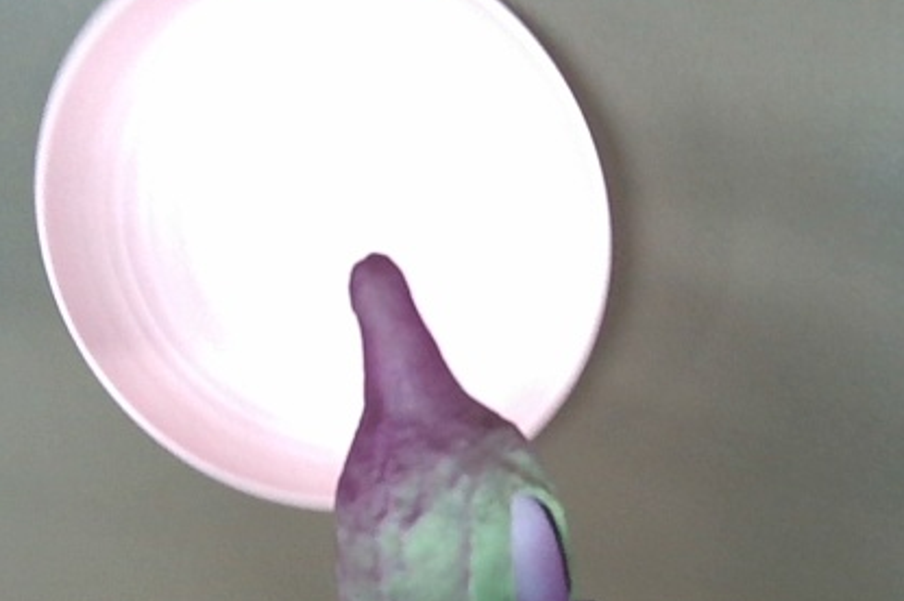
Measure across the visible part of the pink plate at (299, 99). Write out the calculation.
Real size ~ 19.7 cm
Edges: (58, 296), (578, 108)
Apparent size = sqrt((578 - 58)**2 + (296 - 108)**2) = 553 px
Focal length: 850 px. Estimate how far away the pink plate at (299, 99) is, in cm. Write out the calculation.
Depth = focal length * real size / apparent size = 850 * 19.7 / 553 = 30.3 cm
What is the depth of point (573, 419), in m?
0.329
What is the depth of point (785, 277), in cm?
30.6
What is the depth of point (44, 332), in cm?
33.3
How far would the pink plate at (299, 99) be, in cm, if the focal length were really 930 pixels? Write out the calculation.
Depth = focal length * real size / apparent size = 930 * 19.7 / 553 = 33.1 cm
